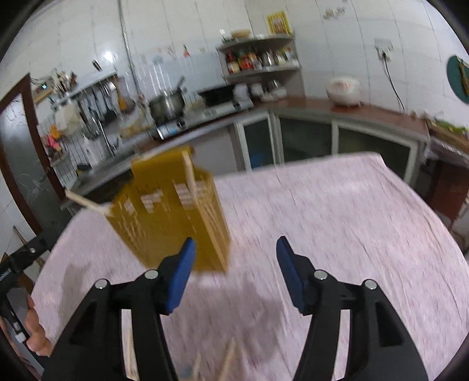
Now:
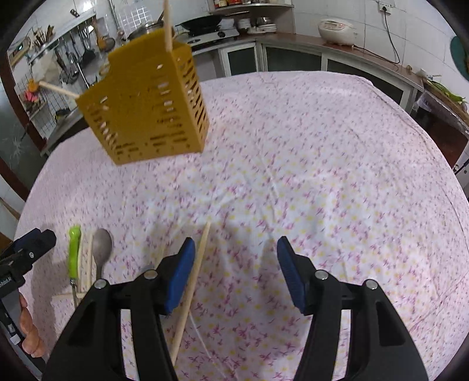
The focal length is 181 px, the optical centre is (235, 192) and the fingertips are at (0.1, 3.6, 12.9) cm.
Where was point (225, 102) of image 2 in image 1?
[245, 214]
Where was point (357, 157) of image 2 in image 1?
[361, 274]
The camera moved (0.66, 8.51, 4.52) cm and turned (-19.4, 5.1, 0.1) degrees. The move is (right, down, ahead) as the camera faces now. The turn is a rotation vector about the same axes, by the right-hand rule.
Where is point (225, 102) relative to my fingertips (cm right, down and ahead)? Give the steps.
Match in image 1: (245, 214)
Lens distortion: too large to triangulate
Depth ≈ 29.1 cm
Right of the camera ≈ -1.6 cm
Down from the camera ≈ -15.9 cm
Offset = (right, down, depth) - fingertips = (-1.6, -15.9, 29.1) - (0.1, 3.6, 12.9) = (-1.7, -19.5, 16.2) cm
Between the fingers? no
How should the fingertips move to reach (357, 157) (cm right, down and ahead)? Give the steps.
Match in image 1: (361, 274)
Lens distortion: too large to triangulate
Depth ≈ 18.3 cm
Right of the camera ≈ 15.1 cm
Down from the camera ≈ -4.3 cm
Offset = (right, down, depth) - fingertips = (15.1, -4.3, 18.3) - (0.1, 3.6, 12.9) = (15.0, -7.9, 5.4) cm
Between the fingers? no
